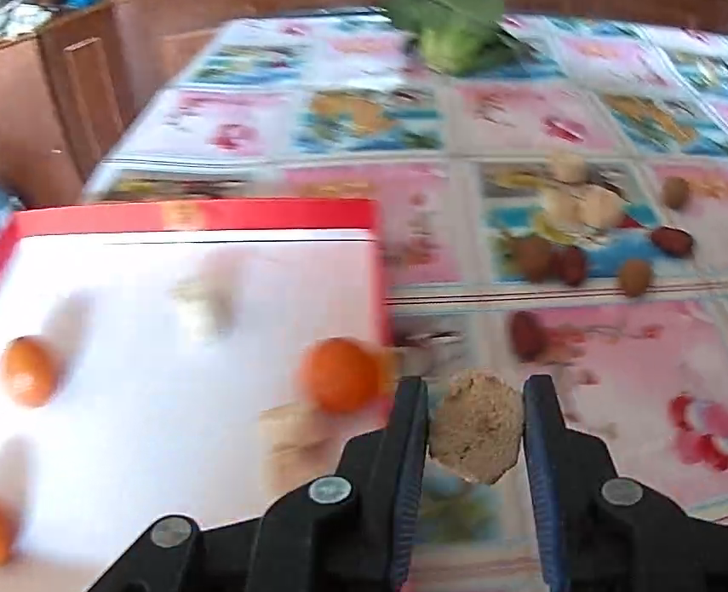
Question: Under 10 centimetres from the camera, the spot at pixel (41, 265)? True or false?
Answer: False

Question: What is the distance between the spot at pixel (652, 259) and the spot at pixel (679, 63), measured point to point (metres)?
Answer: ~0.411 metres

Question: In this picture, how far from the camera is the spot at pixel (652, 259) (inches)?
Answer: ~11.4 inches

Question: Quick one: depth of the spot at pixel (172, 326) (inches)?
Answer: ~10.6 inches

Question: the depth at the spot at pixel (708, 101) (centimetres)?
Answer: ~45.4 centimetres

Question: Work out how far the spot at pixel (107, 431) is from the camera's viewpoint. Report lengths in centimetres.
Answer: ~22.3 centimetres

